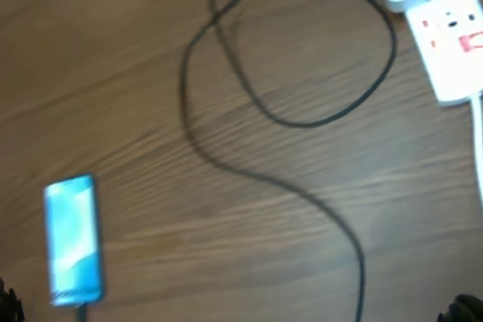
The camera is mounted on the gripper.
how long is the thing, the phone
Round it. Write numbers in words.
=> Sixteen centimetres.
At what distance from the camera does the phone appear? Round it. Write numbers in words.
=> Fifty-three centimetres.
